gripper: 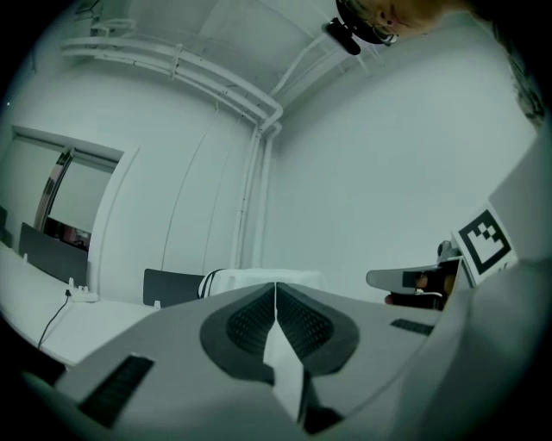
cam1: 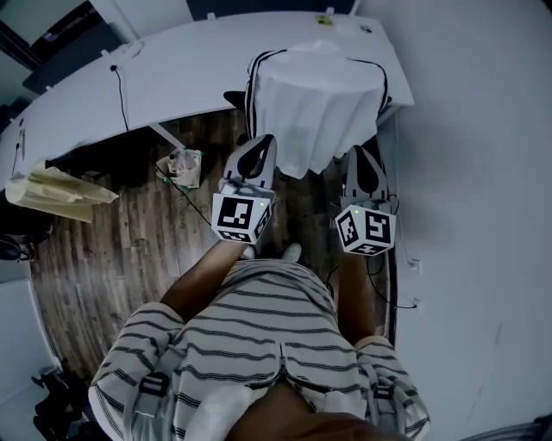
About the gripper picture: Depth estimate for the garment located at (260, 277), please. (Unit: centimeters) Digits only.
23.3
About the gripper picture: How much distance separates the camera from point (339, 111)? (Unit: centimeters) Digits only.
109.5
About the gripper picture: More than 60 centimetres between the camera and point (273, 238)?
Yes
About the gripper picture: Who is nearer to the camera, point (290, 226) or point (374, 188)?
point (374, 188)
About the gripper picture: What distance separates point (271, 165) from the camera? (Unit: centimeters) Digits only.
160.3
